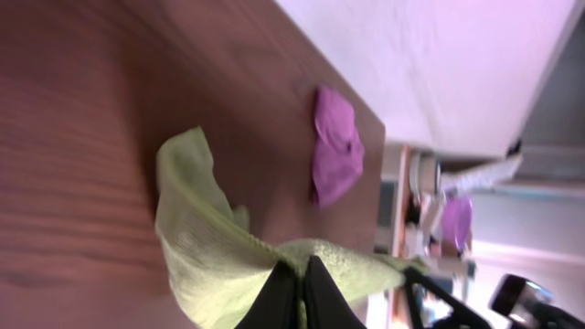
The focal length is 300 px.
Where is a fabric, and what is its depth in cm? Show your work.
Location: (338, 161)
Edge pixels: (337, 198), (340, 95)
Size in the image = sqrt((340 - 337)^2 + (198 - 95)^2) = 103 px
Actual size ≈ 20.0 cm
Distance from the camera = focal length * actual size / size in the image = 300 * 20.0 / 103 = 58.3 cm
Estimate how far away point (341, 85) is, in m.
0.627
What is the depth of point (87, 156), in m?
0.220
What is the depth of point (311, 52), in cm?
50.5
